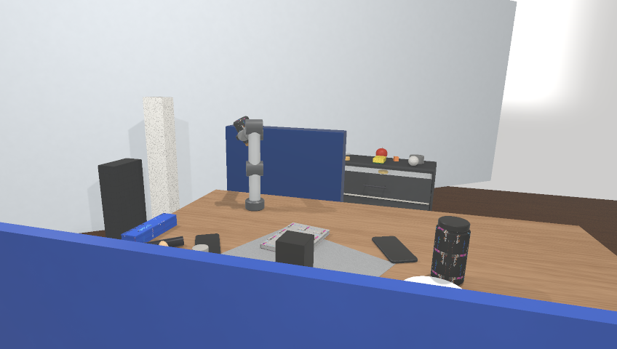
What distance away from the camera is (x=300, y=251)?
2.766 ft

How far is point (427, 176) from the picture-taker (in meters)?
2.433

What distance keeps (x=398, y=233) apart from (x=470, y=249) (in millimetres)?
210

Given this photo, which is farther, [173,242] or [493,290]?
[173,242]

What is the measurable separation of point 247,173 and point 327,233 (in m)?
0.371

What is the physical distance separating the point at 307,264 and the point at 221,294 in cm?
52.5

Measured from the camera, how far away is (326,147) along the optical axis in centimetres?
213.9

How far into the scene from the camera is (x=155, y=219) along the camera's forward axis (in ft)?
3.673

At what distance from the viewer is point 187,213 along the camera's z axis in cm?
128.7

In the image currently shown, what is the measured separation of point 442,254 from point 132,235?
31.63 inches

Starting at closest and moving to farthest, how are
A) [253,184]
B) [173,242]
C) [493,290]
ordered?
[493,290] → [173,242] → [253,184]

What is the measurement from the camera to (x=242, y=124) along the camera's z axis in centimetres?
170.8

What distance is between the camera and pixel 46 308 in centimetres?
42.9

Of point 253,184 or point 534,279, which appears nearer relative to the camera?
point 534,279

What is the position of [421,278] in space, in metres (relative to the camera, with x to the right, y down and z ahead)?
(0.263, 0.243, 0.856)

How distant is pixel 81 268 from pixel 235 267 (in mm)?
184

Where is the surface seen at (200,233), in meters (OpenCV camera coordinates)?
(-0.330, 0.179, 1.123)

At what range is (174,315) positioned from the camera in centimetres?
38.3

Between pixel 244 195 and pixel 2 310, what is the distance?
1074 millimetres

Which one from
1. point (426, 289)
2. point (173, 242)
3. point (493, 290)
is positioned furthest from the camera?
point (173, 242)

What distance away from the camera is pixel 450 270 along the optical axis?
33.11 inches

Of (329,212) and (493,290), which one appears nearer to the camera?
(493,290)

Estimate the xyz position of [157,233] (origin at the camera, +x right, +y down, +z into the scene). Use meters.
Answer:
(-0.447, 0.175, 1.087)
